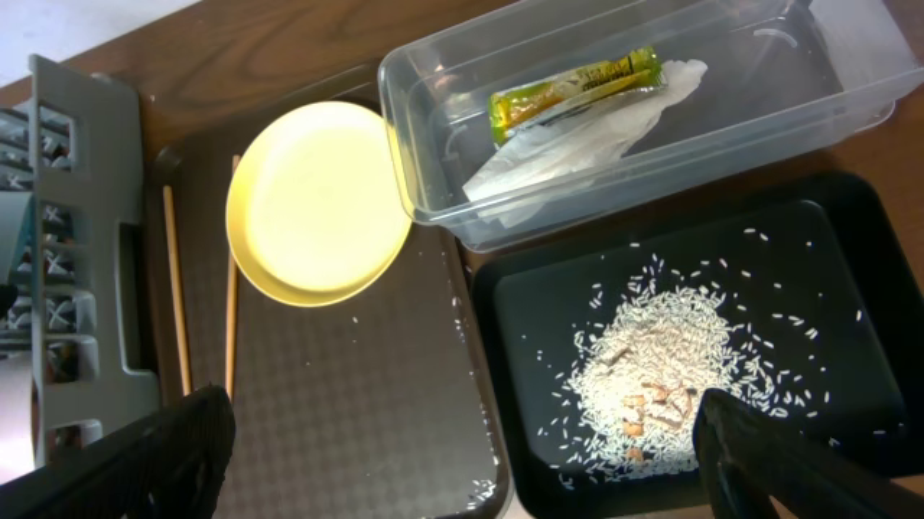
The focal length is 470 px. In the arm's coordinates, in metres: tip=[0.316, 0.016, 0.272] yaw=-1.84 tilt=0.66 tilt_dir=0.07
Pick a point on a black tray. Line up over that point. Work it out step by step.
Black tray: pixel (842, 276)
Spot straight below the gripper: (549, 369)
Offset right in the image ≈ 0.202 m
Offset up in the image ≈ 0.066 m
Image right, in the arm's axes = (cos(yaw), sin(yaw)) = (cos(-1.84), sin(-1.84)) = (-0.266, -0.964)
Image up, in the arm's axes = (-sin(yaw), cos(yaw)) = (0.964, -0.266)
Move = offset right × image right + offset up × image up = 0.202 × (-0.266, -0.964) + 0.066 × (0.964, -0.266) = (0.010, -0.212) m
Target = tip + move = (0.316, 0.016) + (0.010, -0.212) = (0.326, -0.196) m
Length of the move = √(0.010² + (-0.212)²) = 0.212 m
Lined up already (within 0.02 m)? 0.212 ≥ 0.02, so no
